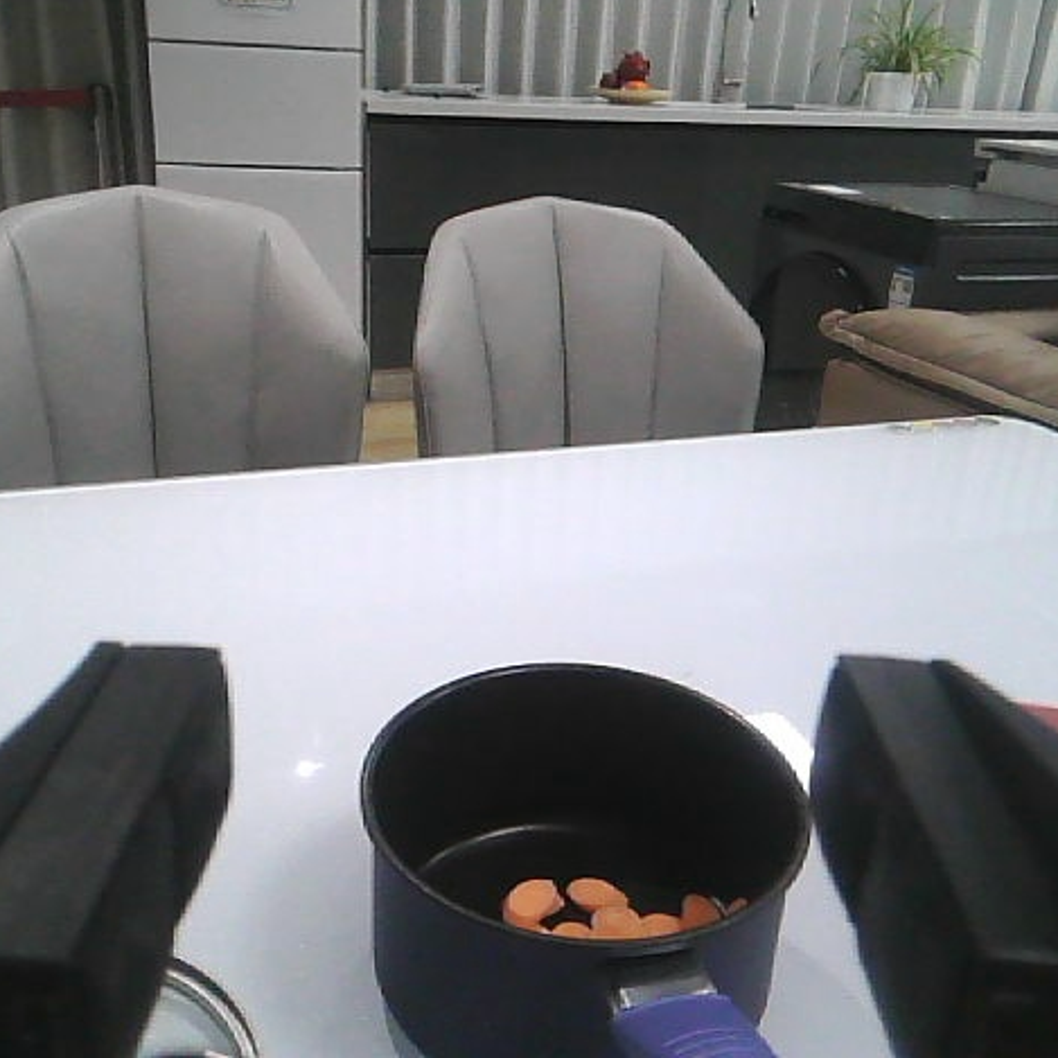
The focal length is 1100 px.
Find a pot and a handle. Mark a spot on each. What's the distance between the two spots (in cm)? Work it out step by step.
Pot: at (544, 770), depth ≈ 50.4 cm
Handle: at (693, 1025), depth ≈ 32.3 cm
Difference in the image plane ≈ 4.5 cm
Depth difference = 50.4 - 32.3 = 18.1 cm
Straight-line distance = sqrt(difference in the image plane^2 + depth difference^2) = sqrt(4.5^2 + 18.1^2) = 18.7 cm
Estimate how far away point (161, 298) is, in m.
1.31
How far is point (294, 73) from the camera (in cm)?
282.7
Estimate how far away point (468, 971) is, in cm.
36.6
